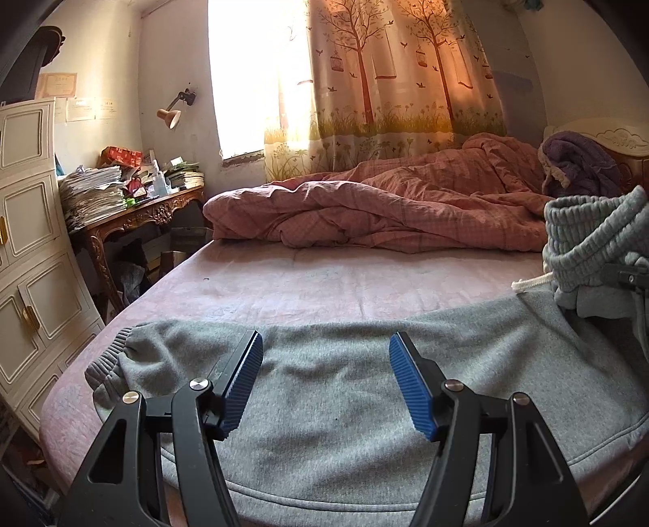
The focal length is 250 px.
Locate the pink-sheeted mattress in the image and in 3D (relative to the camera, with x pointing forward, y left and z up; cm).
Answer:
[345, 280], at (45.5, -4.1, -1.7)

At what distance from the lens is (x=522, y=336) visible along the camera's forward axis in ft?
0.643

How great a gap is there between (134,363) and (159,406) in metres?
0.210

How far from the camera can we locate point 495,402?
2.42 inches

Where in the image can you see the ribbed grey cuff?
[106, 365]

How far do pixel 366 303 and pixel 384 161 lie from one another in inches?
33.22

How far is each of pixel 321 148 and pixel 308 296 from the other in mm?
1074

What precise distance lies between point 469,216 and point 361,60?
1.251 m

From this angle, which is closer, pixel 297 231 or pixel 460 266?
pixel 460 266

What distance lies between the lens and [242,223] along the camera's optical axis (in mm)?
683

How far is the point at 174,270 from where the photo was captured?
2.029ft

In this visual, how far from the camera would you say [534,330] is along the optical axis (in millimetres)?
195

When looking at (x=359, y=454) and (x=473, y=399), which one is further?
(x=359, y=454)

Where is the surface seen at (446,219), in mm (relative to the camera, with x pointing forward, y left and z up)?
(482, -264, 110)

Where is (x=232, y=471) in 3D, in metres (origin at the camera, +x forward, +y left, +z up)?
(0.133, 0.069, -0.151)

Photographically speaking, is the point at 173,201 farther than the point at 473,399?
Yes

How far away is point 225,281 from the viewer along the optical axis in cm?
51.2

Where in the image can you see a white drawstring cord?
(531,282)

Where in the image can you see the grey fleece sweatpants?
[345,405]

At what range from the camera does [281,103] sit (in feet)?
3.673

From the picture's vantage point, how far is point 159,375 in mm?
197
